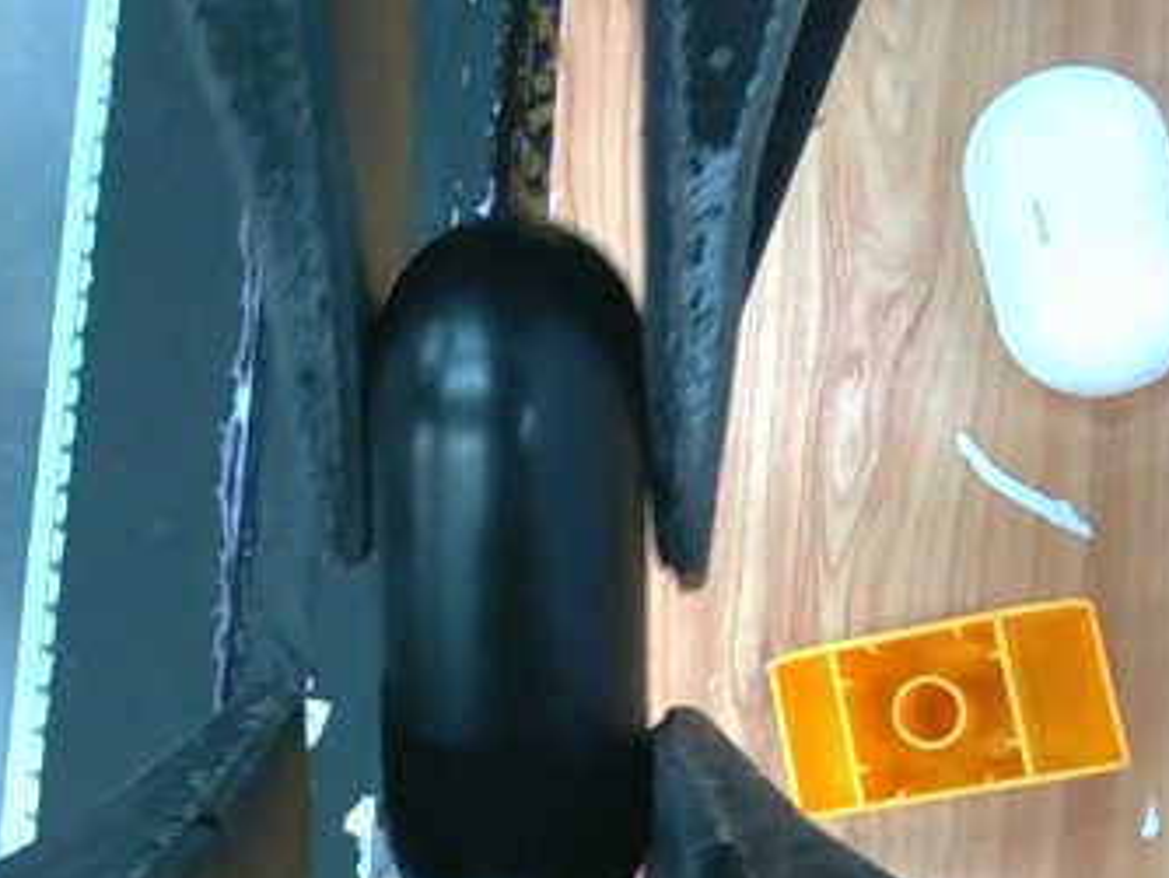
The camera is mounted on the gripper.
Moving the orange block at [943, 711] over to the glossy black oval pod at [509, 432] requires a horizontal shift in the frame to the left.
Camera depth of the orange block at [943, 711] relative to the glossy black oval pod: farther.
Toward the orange block at [943, 711], the glossy black oval pod must move in the image in this vertical direction: down.
